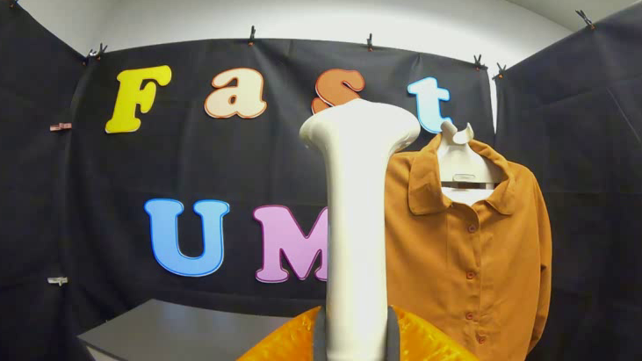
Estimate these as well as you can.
Please report how much more distance separates the camera from point x=252, y=73 than from point x=415, y=205.
=> Roughly 23.7 inches farther from the camera.
need distance point x=415, y=205 to point x=306, y=18
=> Looks like 51.3 inches.
Work out whether point x=445, y=118 or point x=441, y=203 is the more distant one.
=> Point x=445, y=118, by depth.
Please tell me the depth of point x=306, y=18 as seen from the camera.
=> Somewhere near 49.8 inches.
Find the difference in distance from the camera, point x=369, y=49 versus point x=154, y=271.
=> Looks like 11.0 inches.
Checking: how far is point x=445, y=118 from point x=369, y=49?
=> Roughly 20.1 inches.
How far is point x=441, y=203 from point x=154, y=271?
=> My estimate is 40.5 inches.
